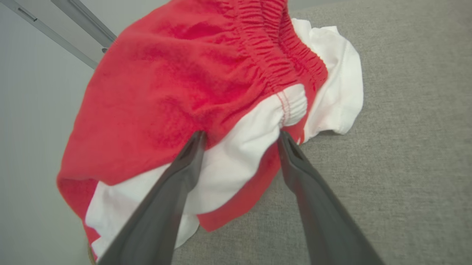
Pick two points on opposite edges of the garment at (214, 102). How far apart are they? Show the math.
True span ≈ 22.9 cm
Edges: (59, 191), (338, 32)
Span in pixels = sqrt((338 - 59)^2 + (191 - 32)^2) = 321 px
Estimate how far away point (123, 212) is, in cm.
10.3
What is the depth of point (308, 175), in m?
0.075
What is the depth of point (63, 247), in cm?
33.7
